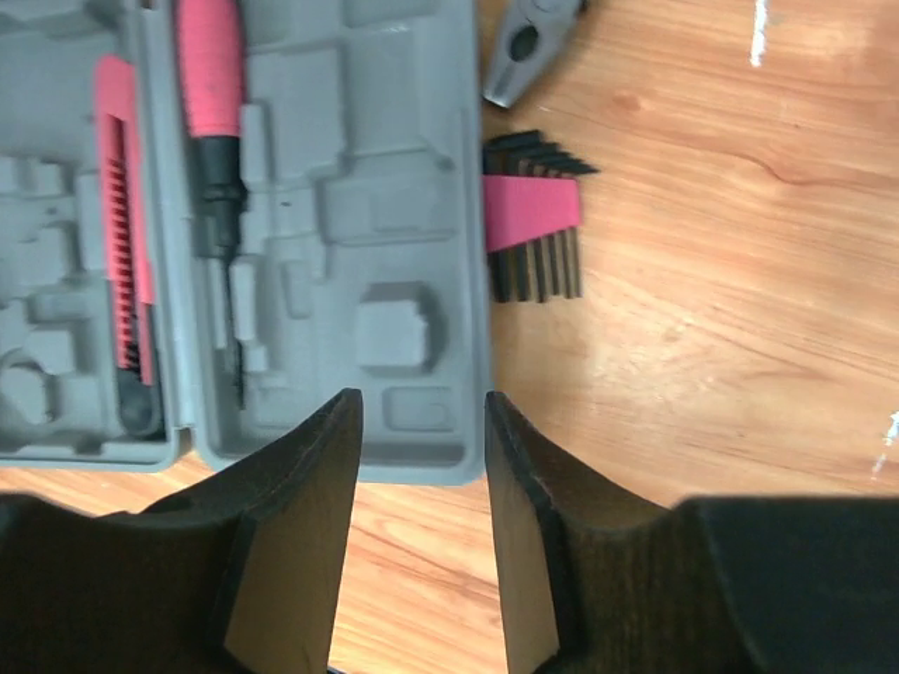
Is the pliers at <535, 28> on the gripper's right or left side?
right
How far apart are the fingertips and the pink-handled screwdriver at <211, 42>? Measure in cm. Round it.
16 centimeters
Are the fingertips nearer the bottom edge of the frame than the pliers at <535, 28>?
yes
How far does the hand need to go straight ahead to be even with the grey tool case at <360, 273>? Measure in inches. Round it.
3 inches
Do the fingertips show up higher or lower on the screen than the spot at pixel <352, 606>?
higher
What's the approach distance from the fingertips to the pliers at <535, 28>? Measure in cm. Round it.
11 centimeters
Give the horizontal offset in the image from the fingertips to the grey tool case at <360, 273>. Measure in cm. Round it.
3 centimeters left
